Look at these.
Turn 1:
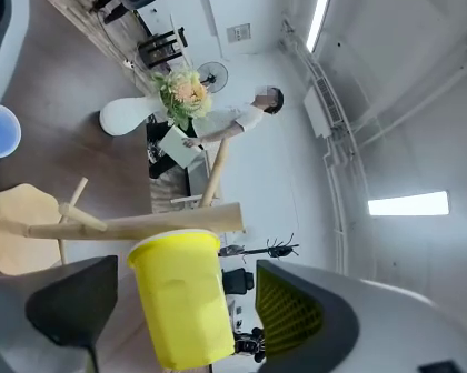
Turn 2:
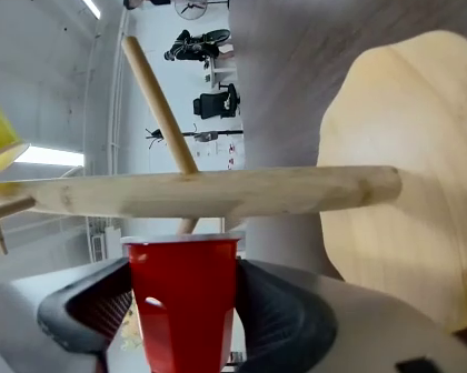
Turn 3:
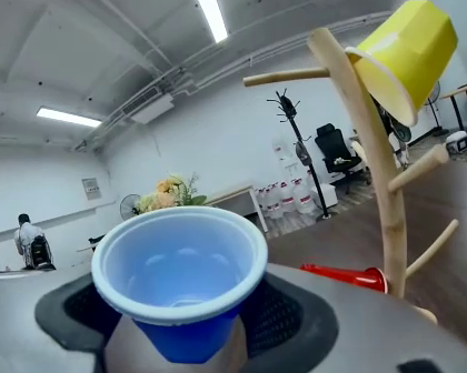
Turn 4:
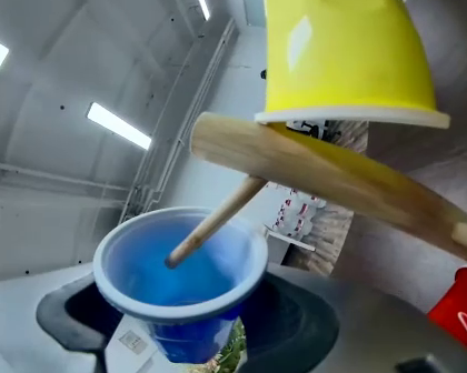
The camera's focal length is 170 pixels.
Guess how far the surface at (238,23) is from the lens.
3.47 metres
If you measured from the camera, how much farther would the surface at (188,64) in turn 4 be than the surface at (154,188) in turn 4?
0.62 metres
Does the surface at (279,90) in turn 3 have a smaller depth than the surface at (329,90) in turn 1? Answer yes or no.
No
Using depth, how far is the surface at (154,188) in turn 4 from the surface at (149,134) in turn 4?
1.33 metres
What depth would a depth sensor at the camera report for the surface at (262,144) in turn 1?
3.42 metres
